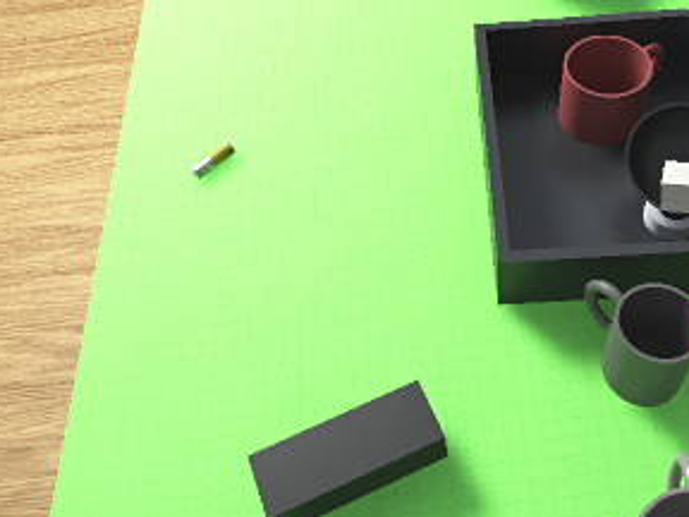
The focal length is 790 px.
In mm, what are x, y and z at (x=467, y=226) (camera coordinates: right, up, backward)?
(123, 33, -779)

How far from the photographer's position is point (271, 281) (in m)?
0.78

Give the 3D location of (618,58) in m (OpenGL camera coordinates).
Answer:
(0.289, 0.211, -0.799)

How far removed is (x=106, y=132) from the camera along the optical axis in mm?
1834

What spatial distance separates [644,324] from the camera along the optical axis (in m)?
0.67

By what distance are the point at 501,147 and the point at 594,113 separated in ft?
0.34

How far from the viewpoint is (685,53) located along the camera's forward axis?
0.83m

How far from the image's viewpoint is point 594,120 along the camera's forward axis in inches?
30.45

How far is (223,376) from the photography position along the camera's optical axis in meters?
0.73

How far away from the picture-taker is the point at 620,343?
0.60 m

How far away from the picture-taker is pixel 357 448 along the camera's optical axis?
631mm
